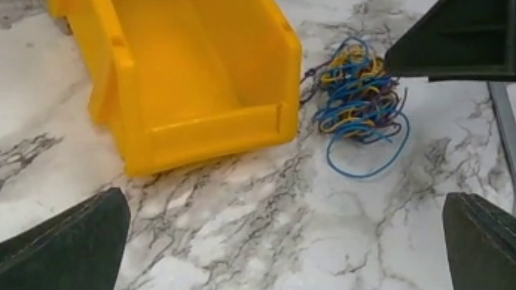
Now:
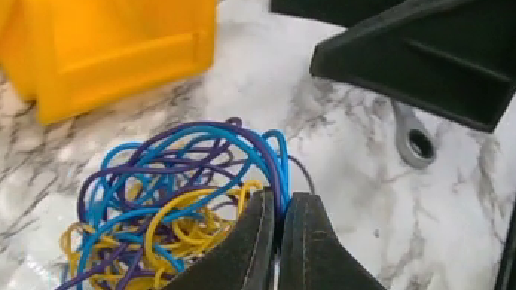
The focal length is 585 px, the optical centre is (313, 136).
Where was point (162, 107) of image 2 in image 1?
[272, 179]
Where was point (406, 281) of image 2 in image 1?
out of view
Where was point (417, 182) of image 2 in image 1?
out of view
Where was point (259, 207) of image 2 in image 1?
on the gripper
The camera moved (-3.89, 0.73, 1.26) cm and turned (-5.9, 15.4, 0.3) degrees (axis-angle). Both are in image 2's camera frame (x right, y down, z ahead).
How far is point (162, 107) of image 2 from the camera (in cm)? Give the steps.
Same point in image 1: (272, 179)
Lens distortion: small
Corrected for the turn = (272, 179) rotated by (5.9, -15.4, -0.3) degrees = (107, 120)
Parallax in x = 107 − 162 = -55 px
Pixels from centre = 107 − 313 = -206 px
Depth = (focal length × move right − pixels from centre × move ahead) ÷ parallax = (585 × (-3.89) − (-206) × 1.26) ÷ (-55) = (-2275.65 − (-259.56)) ÷ (-55) = -2016.09 ÷ (-55) = 36.7 cm
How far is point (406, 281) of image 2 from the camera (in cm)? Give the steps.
Same point in image 1: out of view, so can't triangulate
Estimated depth ≈ 40.5 cm
